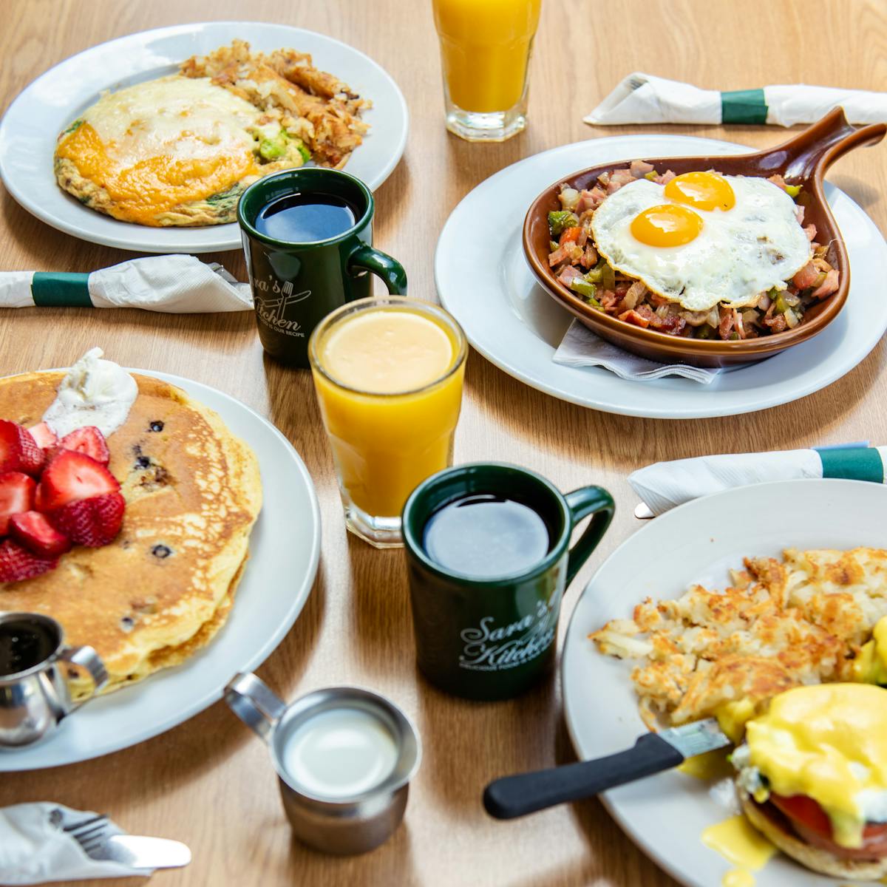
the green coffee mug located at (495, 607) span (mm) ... 112
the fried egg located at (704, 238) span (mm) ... 136
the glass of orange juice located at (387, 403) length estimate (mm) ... 132
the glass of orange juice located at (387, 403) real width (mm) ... 74
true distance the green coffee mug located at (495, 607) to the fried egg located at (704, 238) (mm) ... 342
